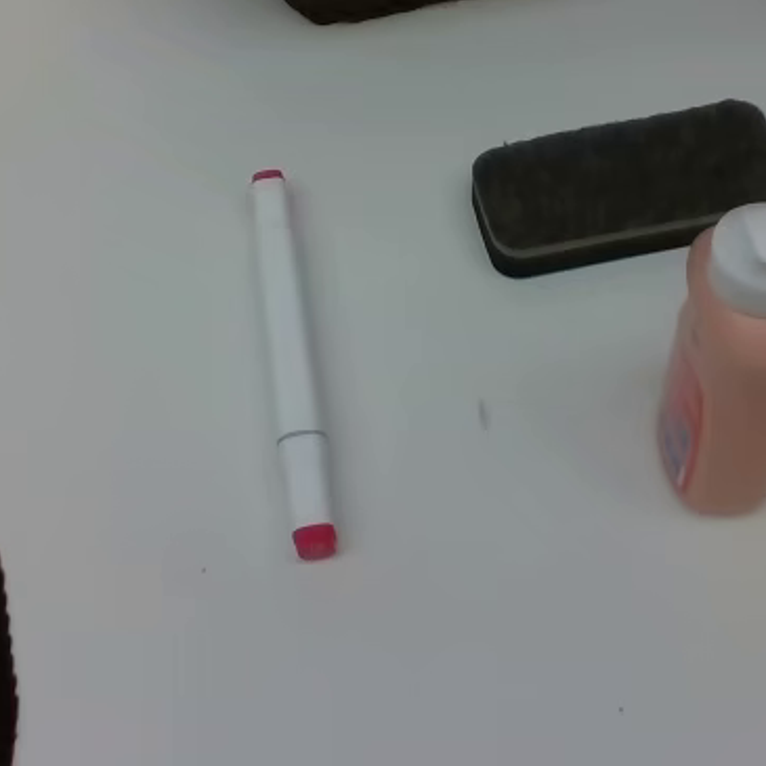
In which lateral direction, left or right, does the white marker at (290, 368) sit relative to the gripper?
Should be left.
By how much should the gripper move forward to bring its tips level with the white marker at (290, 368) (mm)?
Estimated 268 mm.
